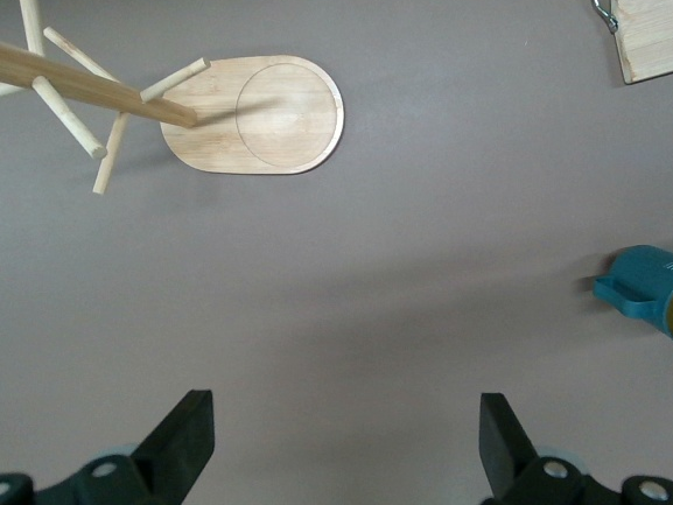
> Given the gripper's current pointing direction, how far ahead of the fingertips is the cup at pixel (651, 283)?
around 28.4 centimeters
> If I wanted my jaws lined up with the cup at pixel (651, 283), how far would I slide sideways?
28.4 centimeters to the right
